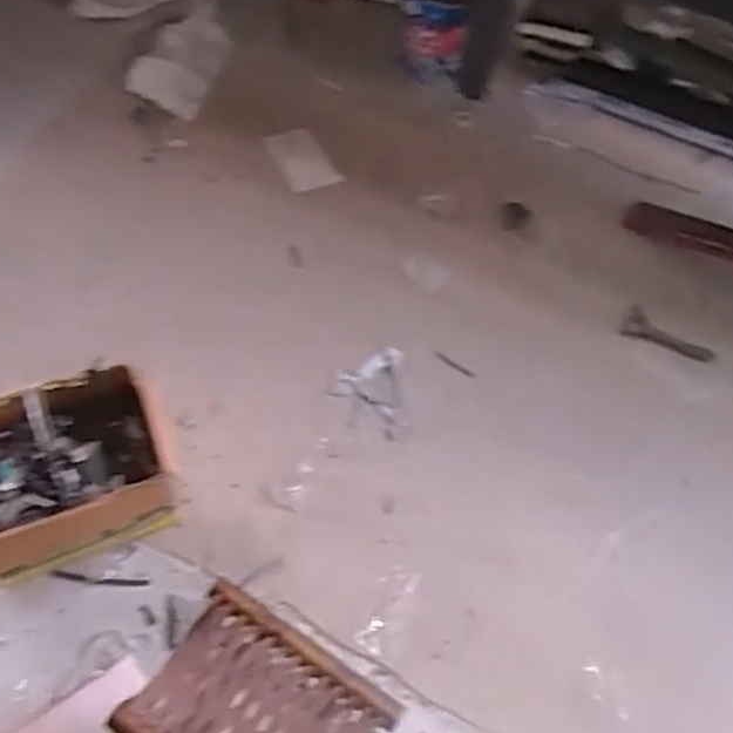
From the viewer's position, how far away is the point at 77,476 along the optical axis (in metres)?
1.29

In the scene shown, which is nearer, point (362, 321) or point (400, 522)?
point (400, 522)

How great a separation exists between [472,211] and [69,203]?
1.01 m

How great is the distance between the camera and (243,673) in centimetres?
109.5

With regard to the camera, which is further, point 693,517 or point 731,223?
point 731,223

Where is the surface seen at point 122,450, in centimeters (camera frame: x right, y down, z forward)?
(-41.9, 14.5, 134.9)

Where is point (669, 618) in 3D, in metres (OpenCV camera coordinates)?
(0.566, 0.471, 1.478)

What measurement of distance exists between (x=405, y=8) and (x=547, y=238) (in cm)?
73.8

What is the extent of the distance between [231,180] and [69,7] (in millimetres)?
779

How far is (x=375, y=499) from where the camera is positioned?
150.5 cm

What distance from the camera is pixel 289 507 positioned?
1.49m

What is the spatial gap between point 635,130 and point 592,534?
1.11 metres

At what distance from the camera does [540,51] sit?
2.13 metres

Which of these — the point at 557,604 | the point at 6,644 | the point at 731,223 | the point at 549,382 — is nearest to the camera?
the point at 6,644

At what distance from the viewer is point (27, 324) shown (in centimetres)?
172.3

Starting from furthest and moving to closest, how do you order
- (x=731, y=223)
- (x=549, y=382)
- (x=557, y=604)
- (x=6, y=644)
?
(x=731, y=223) → (x=549, y=382) → (x=557, y=604) → (x=6, y=644)

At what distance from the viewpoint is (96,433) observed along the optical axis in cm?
133.9

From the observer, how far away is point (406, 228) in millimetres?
1893

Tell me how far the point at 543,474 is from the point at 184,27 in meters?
1.64

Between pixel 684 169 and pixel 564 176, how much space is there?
1.054 ft

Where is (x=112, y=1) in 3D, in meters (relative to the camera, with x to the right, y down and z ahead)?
(-0.717, -1.028, 2.173)

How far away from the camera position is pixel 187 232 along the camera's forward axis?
184.5 cm

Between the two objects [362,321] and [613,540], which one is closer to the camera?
[613,540]
